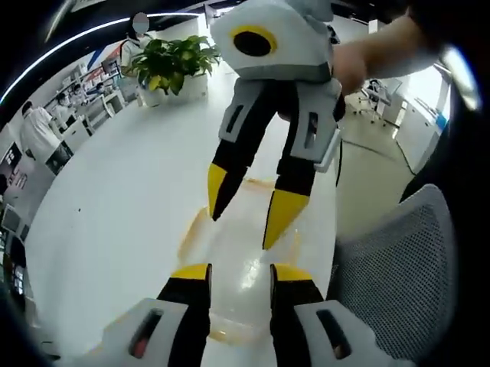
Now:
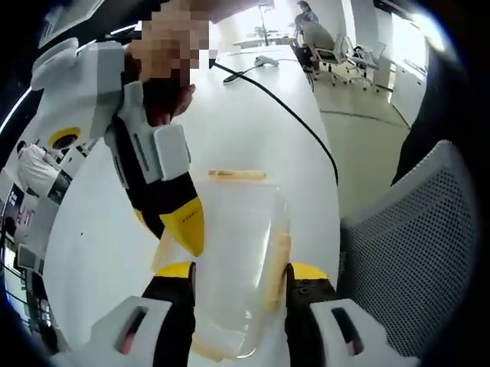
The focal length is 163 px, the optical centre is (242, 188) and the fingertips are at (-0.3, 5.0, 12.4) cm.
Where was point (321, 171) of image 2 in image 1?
[326, 193]
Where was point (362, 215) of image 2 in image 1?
[355, 235]
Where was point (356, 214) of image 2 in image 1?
[350, 234]
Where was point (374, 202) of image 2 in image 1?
[365, 226]
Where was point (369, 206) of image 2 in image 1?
[361, 228]
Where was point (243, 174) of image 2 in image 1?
[268, 183]
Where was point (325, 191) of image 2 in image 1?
[326, 210]
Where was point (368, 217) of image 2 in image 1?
[360, 236]
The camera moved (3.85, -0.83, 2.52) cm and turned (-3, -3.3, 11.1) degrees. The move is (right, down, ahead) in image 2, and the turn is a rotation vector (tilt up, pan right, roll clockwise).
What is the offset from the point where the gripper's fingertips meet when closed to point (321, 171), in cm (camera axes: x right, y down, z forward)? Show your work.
Same point in image 1: (326, 193)
Lens distortion: too large to triangulate
Depth by eye ≈ 23.2 cm
Right of the camera ≈ 12.2 cm
Down from the camera ≈ -2.7 cm
Offset = (right, down, depth) - fingertips = (12.2, -2.7, 23.2) - (-0.3, 5.0, 12.4) = (12.5, -7.7, 10.8) cm
Between the fingers? no
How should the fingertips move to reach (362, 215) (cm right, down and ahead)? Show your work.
Same point in image 1: (355, 235)
Lens distortion: too large to triangulate
Depth by eye ≈ 15.3 cm
Right of the camera ≈ 14.2 cm
Down from the camera ≈ 3.1 cm
Offset = (right, down, depth) - fingertips = (14.2, 3.1, 15.3) - (-0.3, 5.0, 12.4) = (14.5, -1.9, 2.9) cm
Between the fingers? no
